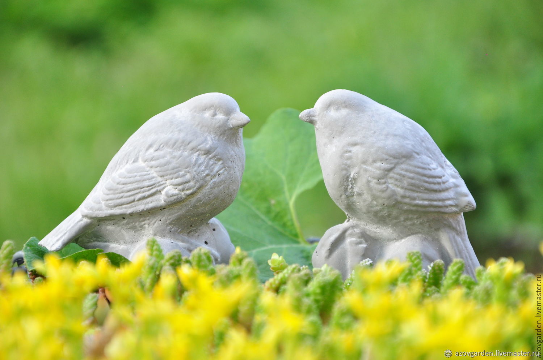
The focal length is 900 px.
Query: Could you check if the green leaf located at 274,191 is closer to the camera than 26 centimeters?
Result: No.
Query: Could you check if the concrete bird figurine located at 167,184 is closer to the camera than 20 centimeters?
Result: No.
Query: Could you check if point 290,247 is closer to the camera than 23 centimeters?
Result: No.
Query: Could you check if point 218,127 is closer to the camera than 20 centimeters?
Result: No.
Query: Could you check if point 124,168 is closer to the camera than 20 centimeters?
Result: No.
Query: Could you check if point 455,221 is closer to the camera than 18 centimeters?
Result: No.
